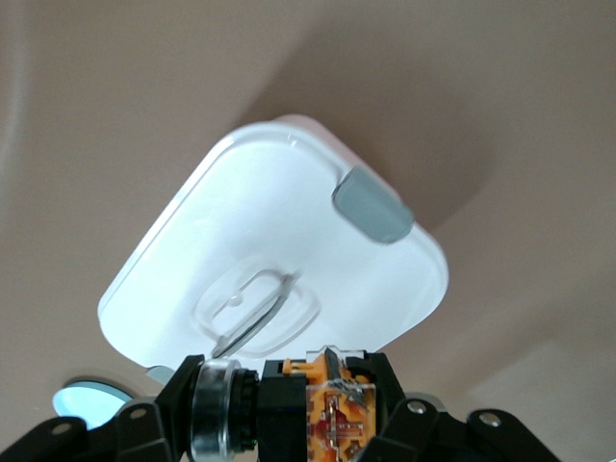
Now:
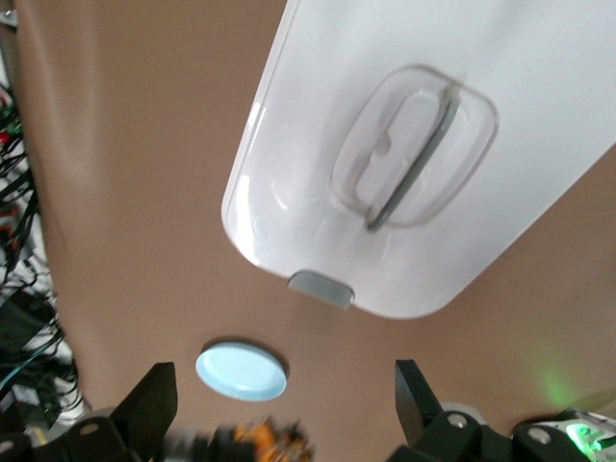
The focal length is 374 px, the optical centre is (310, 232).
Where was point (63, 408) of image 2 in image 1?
out of view
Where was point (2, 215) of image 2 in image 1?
out of view
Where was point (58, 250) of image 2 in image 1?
out of view
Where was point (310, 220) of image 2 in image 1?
[173, 333]
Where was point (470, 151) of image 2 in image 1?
[300, 318]
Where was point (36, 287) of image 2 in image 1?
out of view
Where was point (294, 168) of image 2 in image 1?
[165, 296]
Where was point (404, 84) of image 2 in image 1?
[257, 267]
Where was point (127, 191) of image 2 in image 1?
[19, 234]
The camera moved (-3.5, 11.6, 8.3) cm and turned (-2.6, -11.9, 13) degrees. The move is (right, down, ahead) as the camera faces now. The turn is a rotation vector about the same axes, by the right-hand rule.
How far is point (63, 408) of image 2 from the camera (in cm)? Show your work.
Match in image 1: out of view, so can't triangulate
Estimated depth ~ 94.2 cm
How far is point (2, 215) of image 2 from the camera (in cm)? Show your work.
Match in image 1: out of view, so can't triangulate
Estimated depth ~ 57.8 cm
